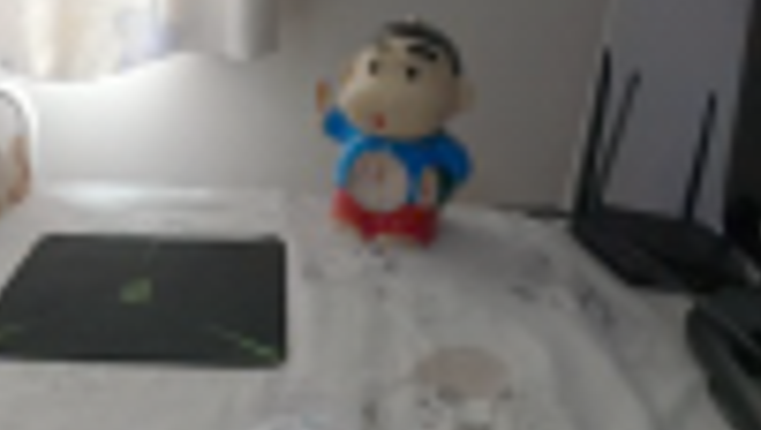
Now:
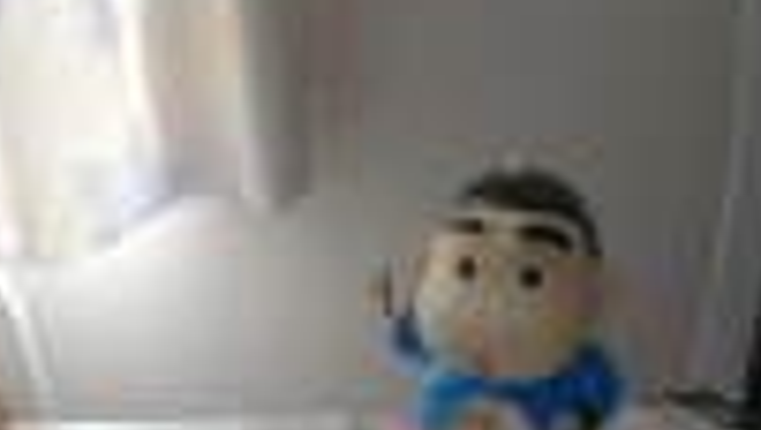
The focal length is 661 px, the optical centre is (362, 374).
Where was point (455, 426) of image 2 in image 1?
[359, 178]
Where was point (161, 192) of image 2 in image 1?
[165, 42]
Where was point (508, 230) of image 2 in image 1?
[400, 47]
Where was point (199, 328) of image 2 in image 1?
[171, 156]
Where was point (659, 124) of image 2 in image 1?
[541, 38]
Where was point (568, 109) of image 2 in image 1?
[472, 20]
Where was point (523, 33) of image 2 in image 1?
out of view
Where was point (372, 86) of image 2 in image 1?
out of view
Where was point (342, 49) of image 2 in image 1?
out of view
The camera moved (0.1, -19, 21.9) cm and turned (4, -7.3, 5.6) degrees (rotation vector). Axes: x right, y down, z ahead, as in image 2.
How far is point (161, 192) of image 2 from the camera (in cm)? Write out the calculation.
Match in image 1: (165, 42)
Lens distortion: too large to triangulate
Depth by eye ≈ 64.3 cm
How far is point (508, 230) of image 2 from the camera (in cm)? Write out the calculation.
Match in image 1: (400, 47)
Lens distortion: too large to triangulate
Depth by eye ≈ 34.9 cm
